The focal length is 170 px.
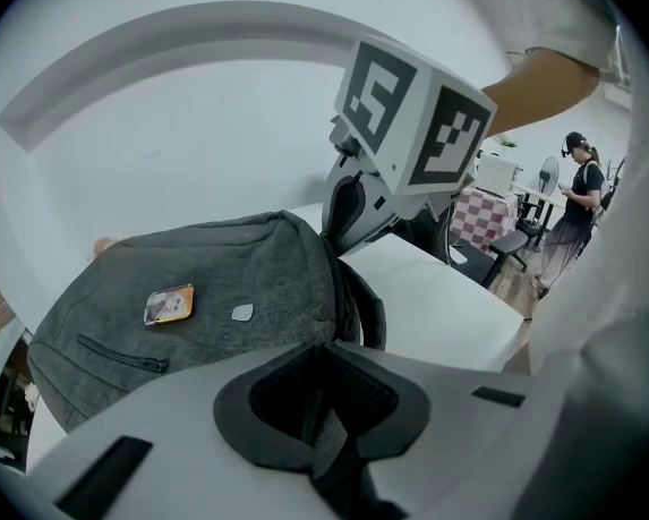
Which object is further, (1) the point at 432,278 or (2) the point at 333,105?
(2) the point at 333,105

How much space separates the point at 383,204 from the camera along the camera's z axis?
13.3cm

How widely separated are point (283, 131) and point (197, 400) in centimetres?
75.6

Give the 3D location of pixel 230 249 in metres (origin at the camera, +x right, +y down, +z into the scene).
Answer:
(-0.116, -0.013, 0.194)

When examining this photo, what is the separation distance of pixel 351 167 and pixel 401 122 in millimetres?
90

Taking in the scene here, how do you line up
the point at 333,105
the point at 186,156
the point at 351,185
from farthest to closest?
1. the point at 333,105
2. the point at 186,156
3. the point at 351,185

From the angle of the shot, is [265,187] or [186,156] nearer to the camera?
[186,156]

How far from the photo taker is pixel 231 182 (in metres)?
0.556

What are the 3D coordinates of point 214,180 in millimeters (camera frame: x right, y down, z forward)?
(-397, -290, 519)

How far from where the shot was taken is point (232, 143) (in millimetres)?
488

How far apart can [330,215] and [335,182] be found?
1.41 inches

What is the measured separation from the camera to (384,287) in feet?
0.787

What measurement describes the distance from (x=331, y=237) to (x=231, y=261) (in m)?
0.120

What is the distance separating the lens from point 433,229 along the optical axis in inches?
15.93

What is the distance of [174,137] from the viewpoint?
1.228 feet

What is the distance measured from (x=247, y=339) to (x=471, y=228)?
4.860ft

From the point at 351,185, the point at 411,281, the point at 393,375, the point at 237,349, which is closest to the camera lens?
the point at 393,375

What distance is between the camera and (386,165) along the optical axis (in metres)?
0.085

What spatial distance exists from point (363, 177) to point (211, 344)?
20.5 centimetres

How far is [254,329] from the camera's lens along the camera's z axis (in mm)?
137

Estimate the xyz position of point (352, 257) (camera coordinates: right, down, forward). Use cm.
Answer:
(5.1, -0.4, 30.2)

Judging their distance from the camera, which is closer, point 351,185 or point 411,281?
point 351,185

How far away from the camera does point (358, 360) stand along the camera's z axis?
0.255ft
